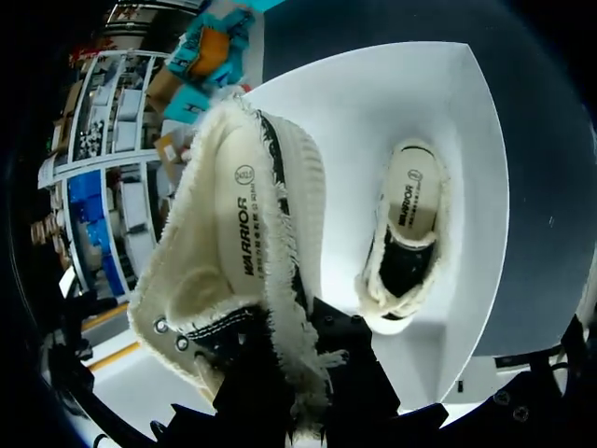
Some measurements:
(1) Give me the depth of the surface at [386, 77]. Answer in centimeters.
Solution: Approximately 13.4 cm
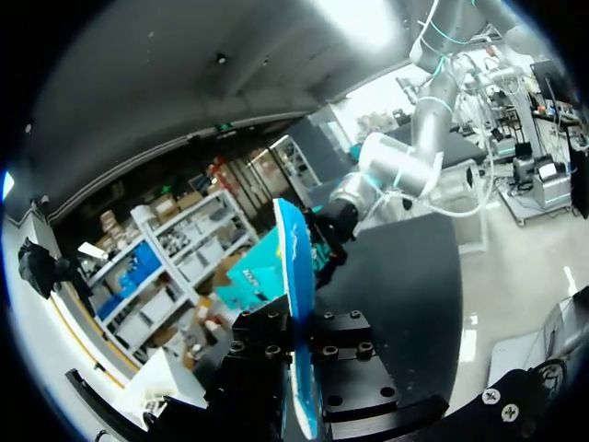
(2) Give me the depth of the insole at [296, 295]. Answer in centimeters.
Solution: Approximately 9.2 cm
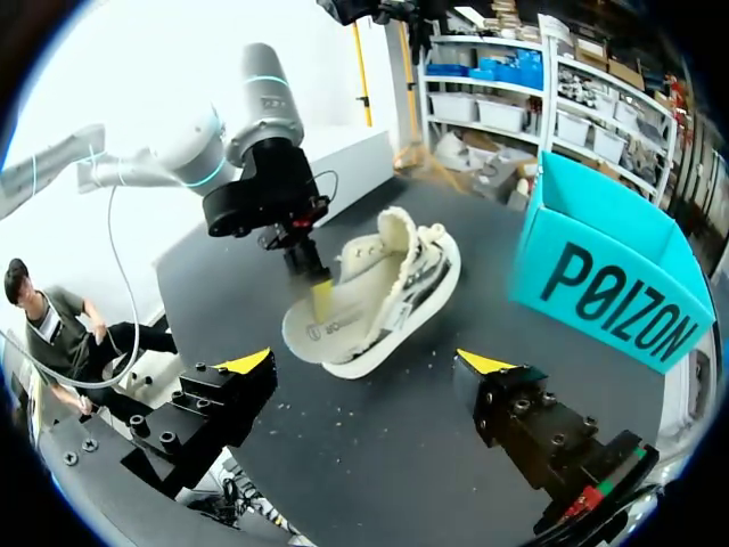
(3) Give me the depth of the surface at [369, 119]. Answer in centimeters.
Solution: Approximately 136.8 cm
